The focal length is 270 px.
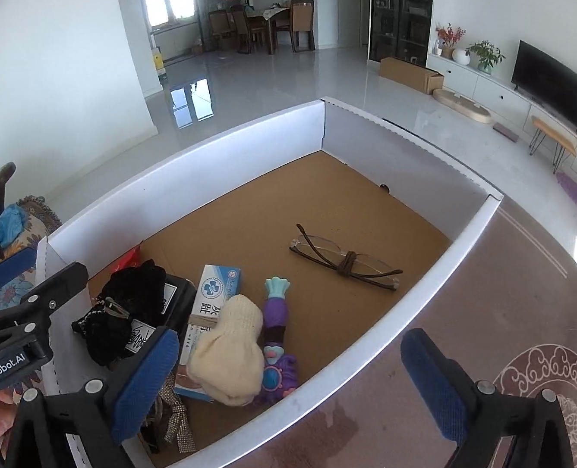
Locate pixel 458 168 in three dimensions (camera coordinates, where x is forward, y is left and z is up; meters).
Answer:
(0.256, -0.196, 0.080)

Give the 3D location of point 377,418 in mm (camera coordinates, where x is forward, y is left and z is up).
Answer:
(188, -82, -166)

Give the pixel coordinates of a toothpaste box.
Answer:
(213, 293)

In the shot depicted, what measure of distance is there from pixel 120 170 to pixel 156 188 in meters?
1.469

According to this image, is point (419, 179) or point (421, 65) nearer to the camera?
point (419, 179)

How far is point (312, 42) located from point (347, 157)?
4.083m

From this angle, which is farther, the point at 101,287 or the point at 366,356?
the point at 101,287

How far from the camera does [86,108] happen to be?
115.1 centimetres

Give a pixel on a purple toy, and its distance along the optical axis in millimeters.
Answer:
[276, 332], 224 millimeters

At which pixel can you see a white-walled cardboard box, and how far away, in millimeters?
(425, 297), 161 millimeters

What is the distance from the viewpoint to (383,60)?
2211mm

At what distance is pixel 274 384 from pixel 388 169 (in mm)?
301

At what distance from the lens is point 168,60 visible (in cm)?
372.7

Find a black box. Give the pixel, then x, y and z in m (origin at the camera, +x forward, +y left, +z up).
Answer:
(173, 302), at (0.220, 0.105, -0.061)

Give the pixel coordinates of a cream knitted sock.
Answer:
(231, 352)

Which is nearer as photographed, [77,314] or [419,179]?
[77,314]

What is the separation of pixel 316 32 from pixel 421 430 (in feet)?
14.670

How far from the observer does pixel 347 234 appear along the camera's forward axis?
0.318m

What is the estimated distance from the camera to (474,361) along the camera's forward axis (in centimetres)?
20.8

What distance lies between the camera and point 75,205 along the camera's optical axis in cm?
121.2

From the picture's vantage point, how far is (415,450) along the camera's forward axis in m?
0.161

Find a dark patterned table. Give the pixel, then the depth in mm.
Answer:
(477, 366), 204 mm

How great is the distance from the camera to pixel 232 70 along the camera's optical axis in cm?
276.1
